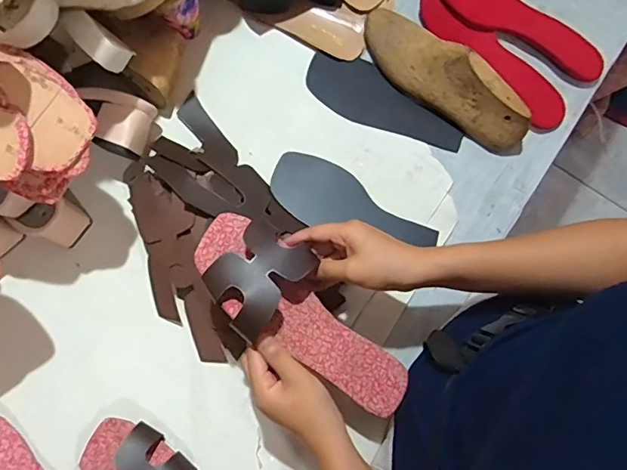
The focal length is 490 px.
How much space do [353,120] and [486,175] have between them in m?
0.176

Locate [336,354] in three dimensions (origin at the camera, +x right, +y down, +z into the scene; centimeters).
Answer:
(2.2, 11.2, 46.1)

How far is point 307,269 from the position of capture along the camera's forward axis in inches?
17.19

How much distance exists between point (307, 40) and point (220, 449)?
49.7cm

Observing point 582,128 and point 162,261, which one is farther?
point 582,128

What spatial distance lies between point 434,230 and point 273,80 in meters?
0.273

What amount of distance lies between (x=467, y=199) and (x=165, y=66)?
39.1 centimetres

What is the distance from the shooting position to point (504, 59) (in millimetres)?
622

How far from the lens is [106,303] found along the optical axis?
559mm

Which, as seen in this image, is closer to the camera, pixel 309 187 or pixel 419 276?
pixel 419 276

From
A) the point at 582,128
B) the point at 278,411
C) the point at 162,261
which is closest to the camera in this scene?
the point at 278,411

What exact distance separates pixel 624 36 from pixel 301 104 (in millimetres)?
431

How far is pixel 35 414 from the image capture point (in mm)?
522

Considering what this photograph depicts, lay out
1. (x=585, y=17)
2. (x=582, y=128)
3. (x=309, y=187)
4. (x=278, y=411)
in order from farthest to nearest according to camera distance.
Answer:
(x=582, y=128)
(x=585, y=17)
(x=309, y=187)
(x=278, y=411)

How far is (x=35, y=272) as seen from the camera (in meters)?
0.559

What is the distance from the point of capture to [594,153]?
4.716 feet

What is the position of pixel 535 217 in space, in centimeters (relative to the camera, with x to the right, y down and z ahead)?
(63.5, -4.9, 139.8)

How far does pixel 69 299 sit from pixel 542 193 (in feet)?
4.098

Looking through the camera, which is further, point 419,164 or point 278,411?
point 419,164

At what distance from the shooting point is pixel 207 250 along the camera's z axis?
43.9cm

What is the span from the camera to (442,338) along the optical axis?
0.470 meters

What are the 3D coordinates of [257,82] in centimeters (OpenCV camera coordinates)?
(-7.1, -19.2, 61.4)

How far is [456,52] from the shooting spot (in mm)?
548
